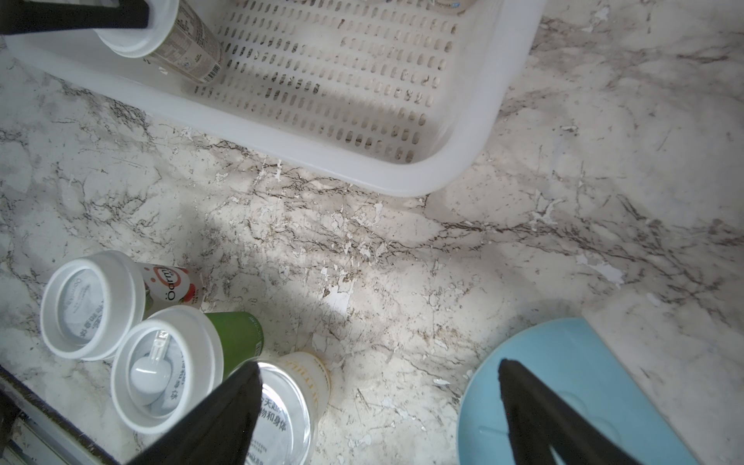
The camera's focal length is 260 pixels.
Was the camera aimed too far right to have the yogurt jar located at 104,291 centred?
yes
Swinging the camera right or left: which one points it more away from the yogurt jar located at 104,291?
right
